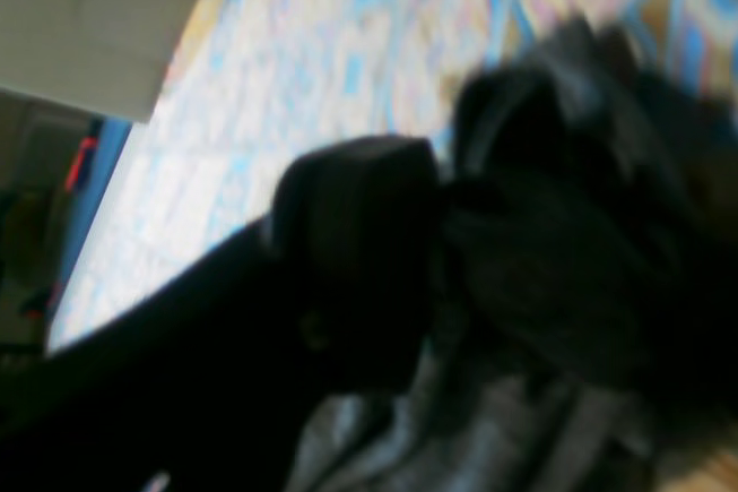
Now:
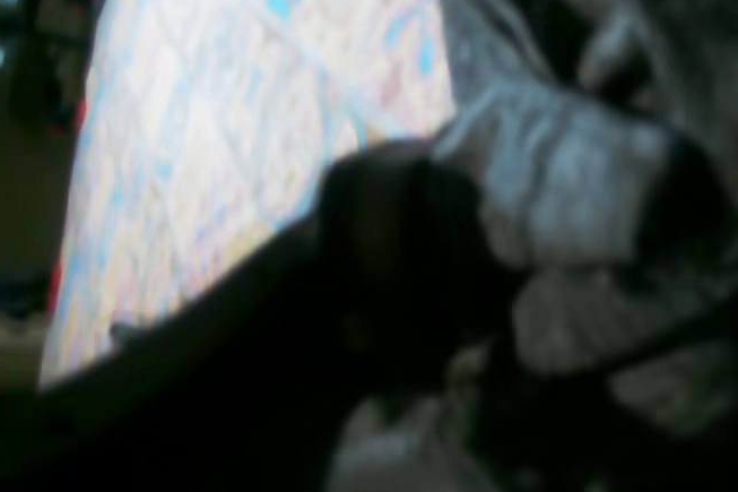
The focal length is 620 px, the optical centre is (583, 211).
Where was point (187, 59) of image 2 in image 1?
hidden
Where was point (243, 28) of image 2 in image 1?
hidden
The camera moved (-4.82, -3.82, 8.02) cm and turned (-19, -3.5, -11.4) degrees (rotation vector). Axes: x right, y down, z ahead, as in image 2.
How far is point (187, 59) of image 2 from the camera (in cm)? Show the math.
In image 1: hidden, so can't triangulate
Depth ~ 39.8 cm
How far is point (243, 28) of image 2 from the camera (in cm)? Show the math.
In image 1: hidden, so can't triangulate
Depth ~ 32.5 cm
